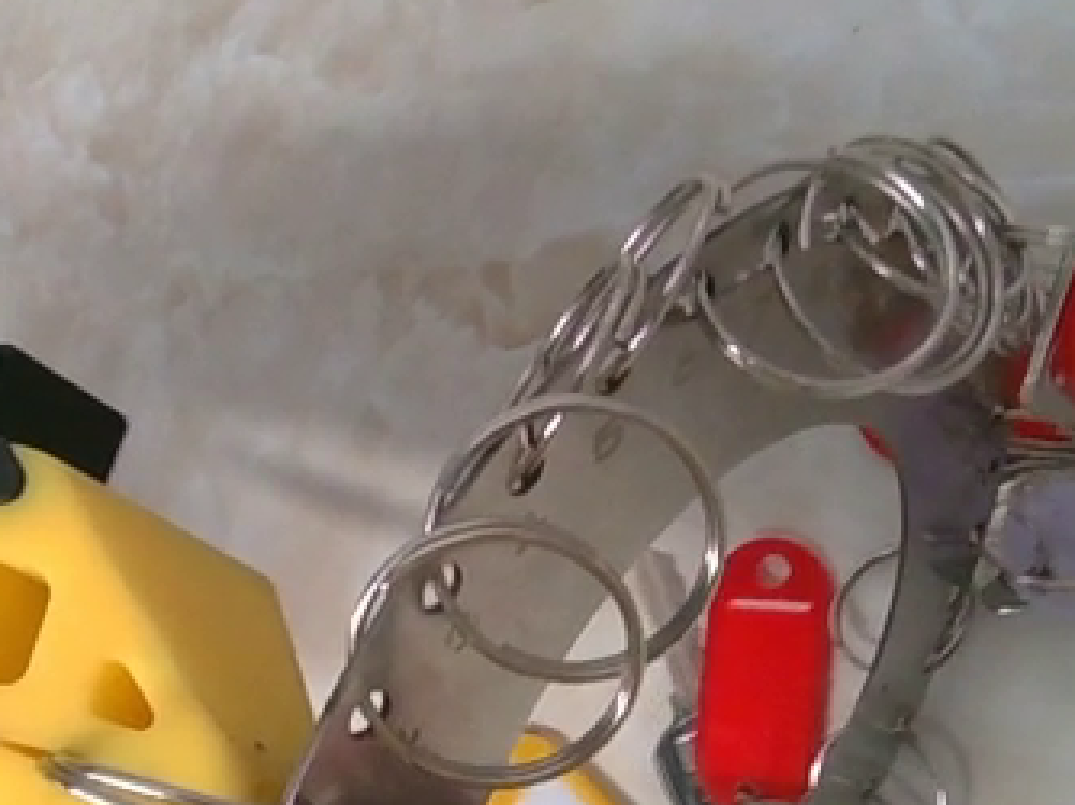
Consider the lilac tag. Is the red-tagged key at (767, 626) to its right or its left in the image? Answer in JSON. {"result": "left"}
With the gripper fingers opening to 4 centimeters, is the red-tagged key narrow enough to fit between them? Answer in JSON. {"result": true}
